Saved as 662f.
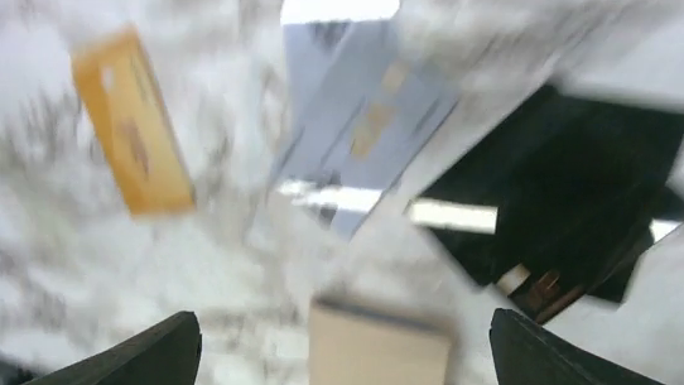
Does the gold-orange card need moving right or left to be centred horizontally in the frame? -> right
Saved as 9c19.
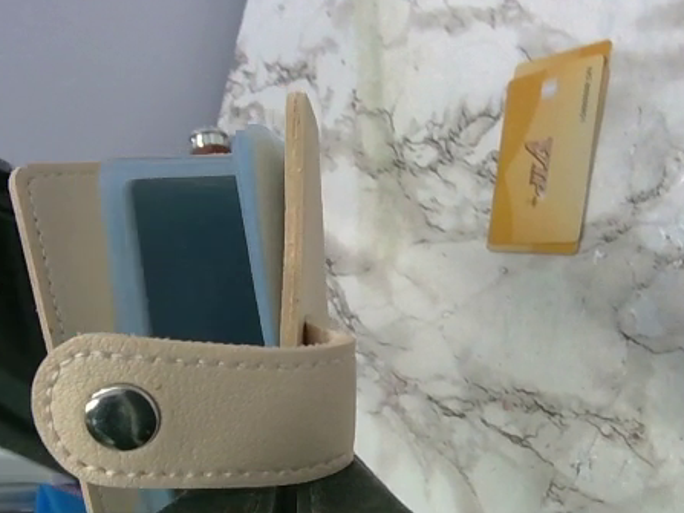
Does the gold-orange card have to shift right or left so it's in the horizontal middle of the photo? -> left
